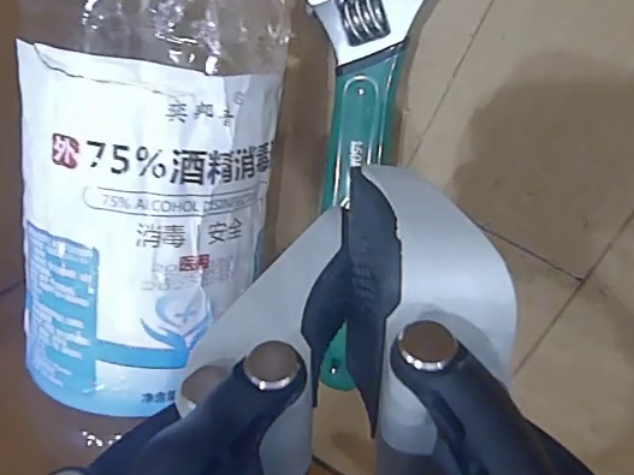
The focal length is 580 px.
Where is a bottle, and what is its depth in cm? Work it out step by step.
Position in the image: (152, 51)
Endpoints: (22, 102), (278, 102)
Size in pixels = 278 - 22 = 256 px
Actual size ~ 5.9 cm
Distance = focal length * actual size / size in pixels = 580 * 5.9 / 256 = 13.4 cm
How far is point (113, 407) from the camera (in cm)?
15.1
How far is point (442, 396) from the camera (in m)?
0.078
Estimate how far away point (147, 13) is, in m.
0.129
